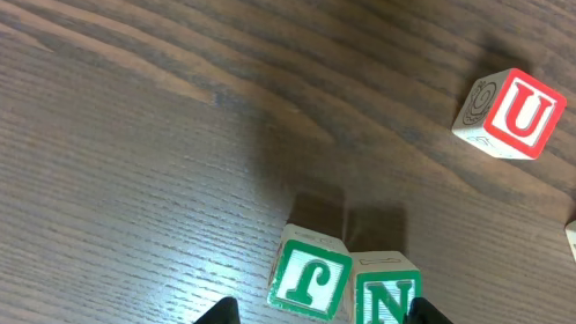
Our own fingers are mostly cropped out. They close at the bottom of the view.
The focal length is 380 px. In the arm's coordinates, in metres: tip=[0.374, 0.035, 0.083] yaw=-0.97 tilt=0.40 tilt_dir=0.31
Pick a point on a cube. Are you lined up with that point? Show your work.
Cube: at (310, 271)
Going straight down, the gripper lands at: (298, 257)
Gap right in the picture ≈ 0.005 m
Gap up in the picture ≈ -0.006 m
Picture right, in the arm's axes = (cos(yaw), sin(yaw)) = (cos(-0.97), sin(-0.97)) = (0.565, -0.825)
Picture up, in the arm's axes = (-sin(yaw), cos(yaw)) = (0.825, 0.565)
Move = gap right * picture right + gap up * picture up = 0.005 * (0.565, -0.825) + (-0.006) * (0.825, 0.565) = (-0.002, -0.008) m
Goal = tip + move = (0.374, 0.035) + (-0.002, -0.008) = (0.372, 0.027) m
Distance to move = sqrt((-0.002)^2 + (-0.008)^2) = 0.008 m
Lined up (within 0.02 m)? 0.008 < 0.02, so yes
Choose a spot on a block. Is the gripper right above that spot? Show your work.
Block: at (514, 109)
Going straight down, the gripper lands at: (298, 257)
Gap right in the picture ≈ 0.091 m
Gap up in the picture ≈ 0.064 m
Picture right, in the arm's axes = (cos(yaw), sin(yaw)) = (cos(-0.97), sin(-0.97)) = (0.565, -0.825)
Picture up, in the arm's axes = (-sin(yaw), cos(yaw)) = (0.825, 0.565)
Move = gap right * picture right + gap up * picture up = 0.091 * (0.565, -0.825) + 0.064 * (0.825, 0.565) = (0.104, -0.039) m
Goal = tip + move = (0.374, 0.035) + (0.104, -0.039) = (0.478, -0.004) m
Distance to move = sqrt(0.104^2 + (-0.039)^2) = 0.111 m
Lined up (within 0.02 m)? 0.111 >= 0.02, so no
